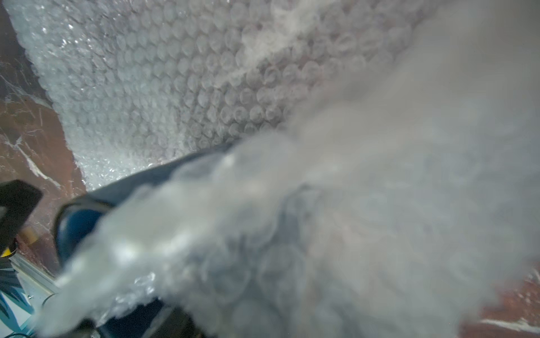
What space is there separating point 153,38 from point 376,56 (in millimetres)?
133

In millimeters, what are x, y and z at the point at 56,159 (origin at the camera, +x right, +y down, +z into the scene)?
(-247, -8, 224)

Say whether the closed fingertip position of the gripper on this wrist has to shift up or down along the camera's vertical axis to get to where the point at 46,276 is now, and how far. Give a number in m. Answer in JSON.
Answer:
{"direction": "down", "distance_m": 0.163}

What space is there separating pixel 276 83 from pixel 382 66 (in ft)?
0.169

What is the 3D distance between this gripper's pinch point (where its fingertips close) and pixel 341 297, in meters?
0.039

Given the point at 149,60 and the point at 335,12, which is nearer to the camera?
the point at 335,12

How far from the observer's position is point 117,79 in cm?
14.6

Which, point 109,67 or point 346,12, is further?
point 109,67

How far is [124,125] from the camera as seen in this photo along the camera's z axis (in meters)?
0.161

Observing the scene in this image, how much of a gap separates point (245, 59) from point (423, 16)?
0.271 feet

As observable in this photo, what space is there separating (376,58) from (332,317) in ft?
0.336

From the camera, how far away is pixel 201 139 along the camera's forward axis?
136mm

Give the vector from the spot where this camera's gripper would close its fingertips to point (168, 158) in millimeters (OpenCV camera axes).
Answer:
(-80, -57, 59)

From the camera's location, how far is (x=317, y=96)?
101 mm

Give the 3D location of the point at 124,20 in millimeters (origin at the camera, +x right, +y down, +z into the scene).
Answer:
(-95, -92, 127)

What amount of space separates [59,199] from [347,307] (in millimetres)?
361

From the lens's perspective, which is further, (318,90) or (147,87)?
(147,87)

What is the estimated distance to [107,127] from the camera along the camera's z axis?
0.170m

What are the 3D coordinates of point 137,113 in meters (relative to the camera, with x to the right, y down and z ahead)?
(-0.101, -0.039, 0.150)

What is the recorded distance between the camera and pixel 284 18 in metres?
0.095

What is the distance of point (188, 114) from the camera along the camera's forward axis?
133mm

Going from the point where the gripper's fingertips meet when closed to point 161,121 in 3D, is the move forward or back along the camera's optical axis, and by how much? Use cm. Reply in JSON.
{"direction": "forward", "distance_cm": 4.9}

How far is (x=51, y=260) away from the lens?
0.352 m

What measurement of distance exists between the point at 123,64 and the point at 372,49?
164mm

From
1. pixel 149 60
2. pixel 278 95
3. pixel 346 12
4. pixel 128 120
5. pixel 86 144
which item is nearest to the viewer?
pixel 346 12

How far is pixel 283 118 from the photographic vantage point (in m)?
0.111

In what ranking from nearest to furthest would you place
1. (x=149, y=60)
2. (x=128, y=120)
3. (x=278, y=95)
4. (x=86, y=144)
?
1. (x=278, y=95)
2. (x=149, y=60)
3. (x=128, y=120)
4. (x=86, y=144)
